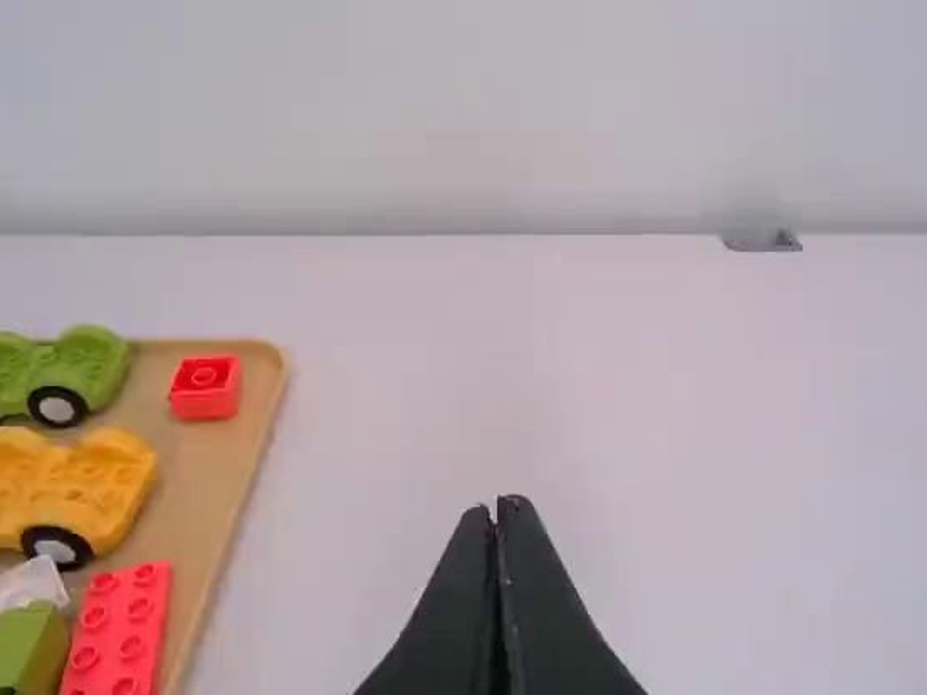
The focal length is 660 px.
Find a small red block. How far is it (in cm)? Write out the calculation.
Pixel: (205, 388)
Edge pixels: (172, 387), (239, 387)
Span in pixels = 239 - 172 = 67 px
Physical span ≈ 3.9 cm
Depth = focal length × physical span / span in pixels = 660 × 3.9 / 67 = 38.4 cm
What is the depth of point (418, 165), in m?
0.563
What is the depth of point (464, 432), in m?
0.367
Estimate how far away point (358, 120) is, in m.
0.540
